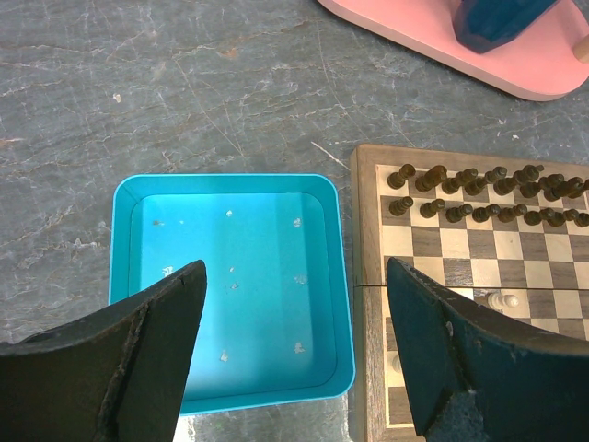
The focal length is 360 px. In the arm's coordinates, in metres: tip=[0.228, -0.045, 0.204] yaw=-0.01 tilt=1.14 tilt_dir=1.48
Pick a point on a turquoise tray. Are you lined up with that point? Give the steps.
Turquoise tray: at (264, 232)
Where the gripper would land if it went straight down: (262, 297)
Offset right in the image: about 0.001 m
Offset up in the image: about 0.061 m
Image right, in the arm's axes = (cos(yaw), sin(yaw)) = (cos(-0.01), sin(-0.01)) = (1.000, -0.010)
Image up, in the arm's axes = (-sin(yaw), cos(yaw)) = (0.010, 1.000)
Move = offset right * image right + offset up * image up = 0.001 * (1.000, -0.010) + 0.061 * (0.010, 1.000) = (0.002, 0.061) m
Target = tip + move = (0.228, -0.045) + (0.002, 0.061) = (0.230, 0.016) m
Length of the move = sqrt(0.002^2 + 0.061^2) = 0.061 m
Lined up (within 0.02 m)? 0.061 >= 0.02, so no
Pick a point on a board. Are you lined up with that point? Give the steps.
Board: at (535, 262)
Where the gripper would land if it went straight down: (262, 297)
Offset right in the image: about 0.279 m
Offset up in the image: about 0.032 m
Image right, in the arm's axes = (cos(yaw), sin(yaw)) = (cos(-0.01), sin(-0.01)) = (1.000, -0.010)
Image up, in the arm's axes = (-sin(yaw), cos(yaw)) = (0.010, 1.000)
Move = offset right * image right + offset up * image up = 0.279 * (1.000, -0.010) + 0.032 * (0.010, 1.000) = (0.279, 0.029) m
Target = tip + move = (0.228, -0.045) + (0.279, 0.029) = (0.507, -0.016) m
Length of the move = sqrt(0.279^2 + 0.029^2) = 0.281 m
Lined up (within 0.02 m)? 0.281 >= 0.02, so no
